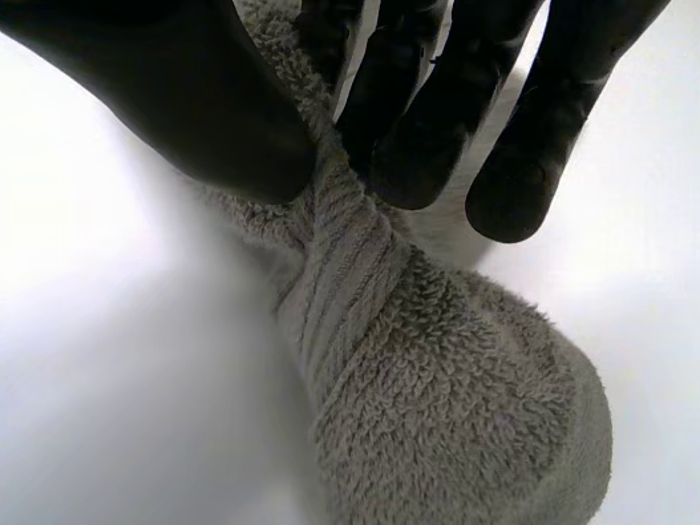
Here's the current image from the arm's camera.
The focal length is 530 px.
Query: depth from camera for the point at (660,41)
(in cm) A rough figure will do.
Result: about 42 centimetres
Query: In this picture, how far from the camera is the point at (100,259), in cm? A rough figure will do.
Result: about 18 centimetres
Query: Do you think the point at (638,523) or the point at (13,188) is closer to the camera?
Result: the point at (13,188)
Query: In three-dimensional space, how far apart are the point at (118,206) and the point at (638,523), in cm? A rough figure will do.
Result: about 24 centimetres
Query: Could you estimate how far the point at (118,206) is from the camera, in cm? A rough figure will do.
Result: about 18 centimetres
